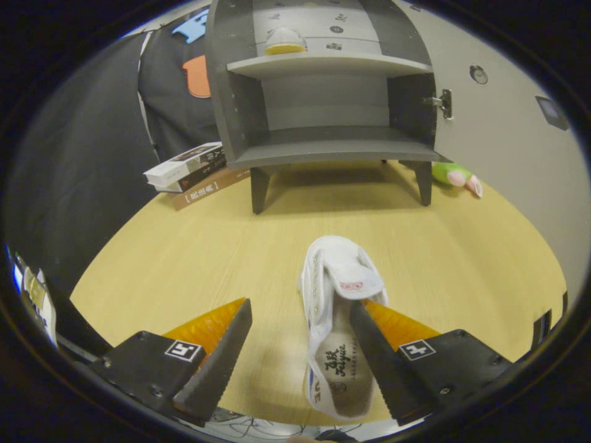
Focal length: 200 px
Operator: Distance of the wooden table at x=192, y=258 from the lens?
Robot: 0.290m
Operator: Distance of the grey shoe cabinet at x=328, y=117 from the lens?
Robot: 0.474m
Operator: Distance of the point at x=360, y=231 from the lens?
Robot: 0.311m
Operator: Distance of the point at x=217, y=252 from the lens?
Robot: 0.300m
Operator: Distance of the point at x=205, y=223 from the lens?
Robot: 0.387m
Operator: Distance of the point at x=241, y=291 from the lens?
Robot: 0.227m
